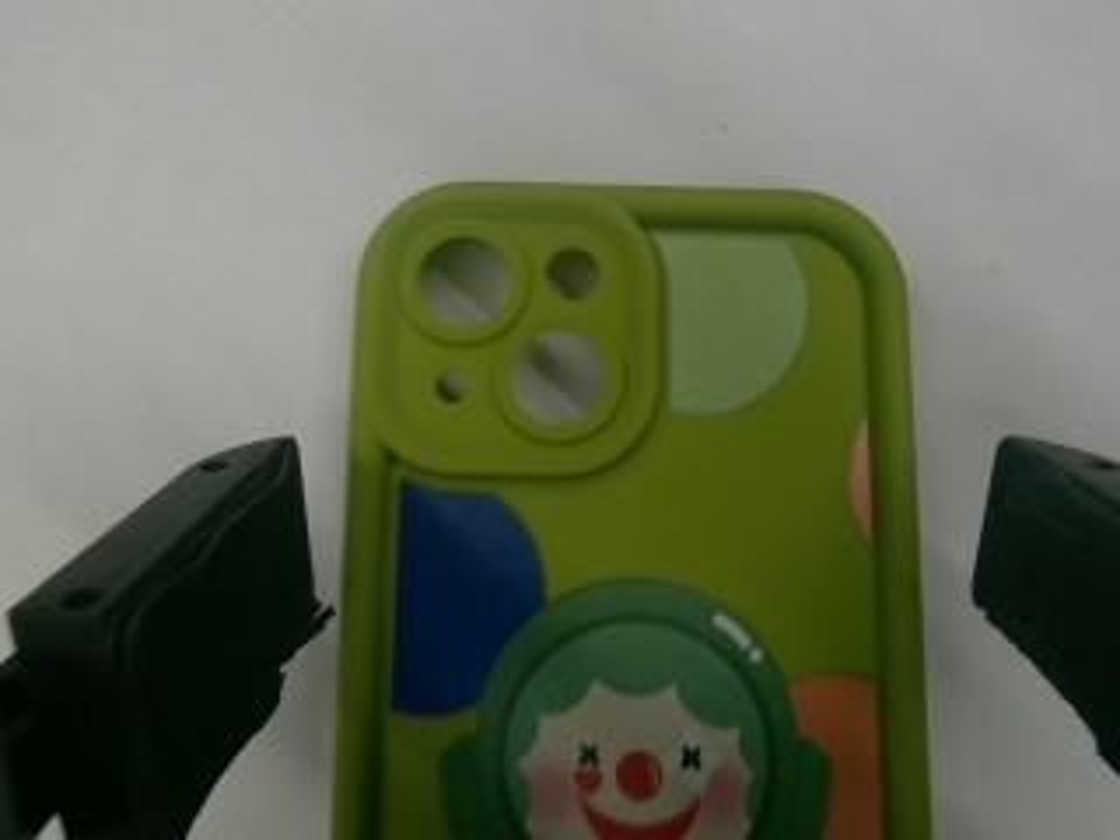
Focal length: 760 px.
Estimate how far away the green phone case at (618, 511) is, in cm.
10.3
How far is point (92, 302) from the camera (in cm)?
11.6
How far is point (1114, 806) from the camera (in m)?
0.109
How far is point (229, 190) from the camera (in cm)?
11.9
